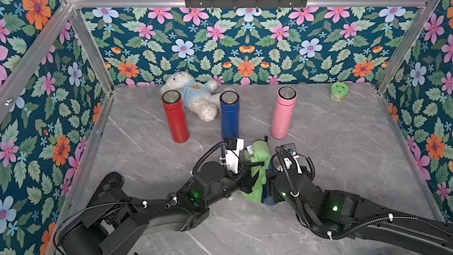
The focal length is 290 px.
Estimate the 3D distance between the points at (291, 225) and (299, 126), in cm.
37.8
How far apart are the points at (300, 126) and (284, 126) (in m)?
0.108
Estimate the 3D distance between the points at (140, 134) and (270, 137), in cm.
49.0
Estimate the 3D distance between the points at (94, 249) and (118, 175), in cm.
54.3
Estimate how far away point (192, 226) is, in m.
0.664
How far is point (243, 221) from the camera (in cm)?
87.4
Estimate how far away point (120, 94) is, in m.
1.217
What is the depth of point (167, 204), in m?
0.564
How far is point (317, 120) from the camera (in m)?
1.118
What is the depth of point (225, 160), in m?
0.742
